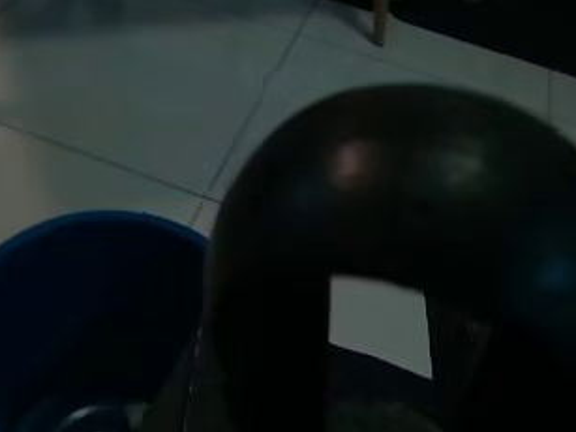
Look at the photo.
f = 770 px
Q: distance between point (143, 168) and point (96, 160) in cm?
7.2

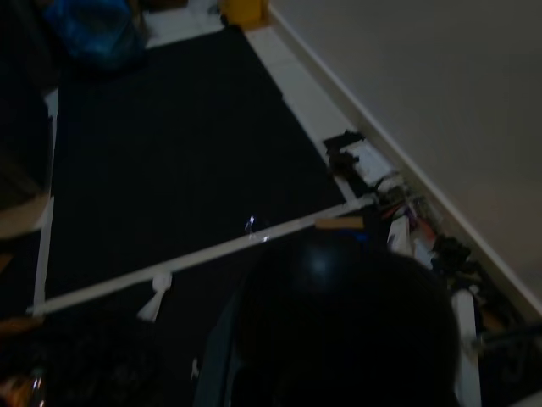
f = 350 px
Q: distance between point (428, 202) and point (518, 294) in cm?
29.7

